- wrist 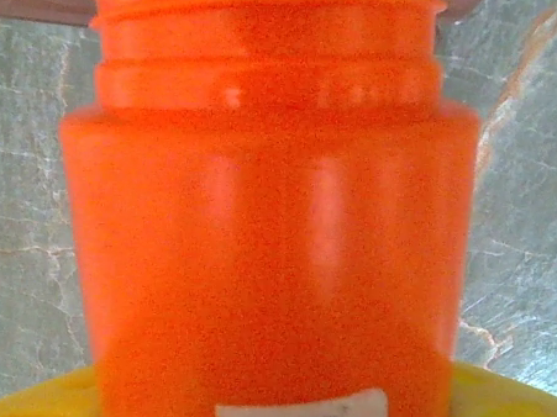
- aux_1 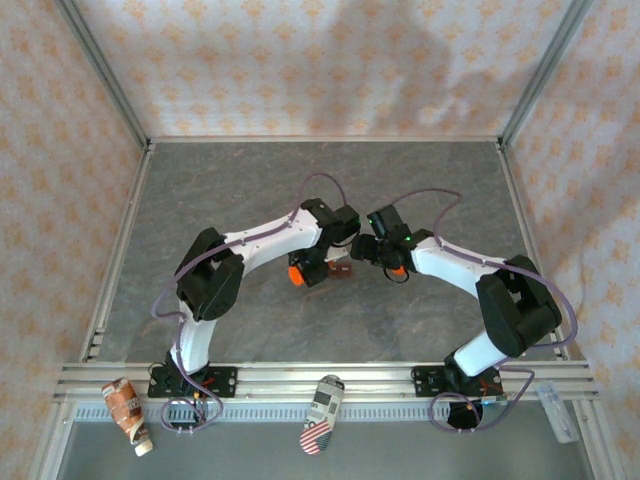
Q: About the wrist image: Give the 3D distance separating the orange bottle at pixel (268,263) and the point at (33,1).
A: 10.1 centimetres
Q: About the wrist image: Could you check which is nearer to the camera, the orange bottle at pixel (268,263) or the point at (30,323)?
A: The orange bottle at pixel (268,263)
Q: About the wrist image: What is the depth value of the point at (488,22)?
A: 10.4 centimetres
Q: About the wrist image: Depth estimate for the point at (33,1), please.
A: 11.4 centimetres
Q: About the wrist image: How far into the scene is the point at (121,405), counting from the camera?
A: 6.2 centimetres
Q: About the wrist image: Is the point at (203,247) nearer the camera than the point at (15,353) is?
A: Yes
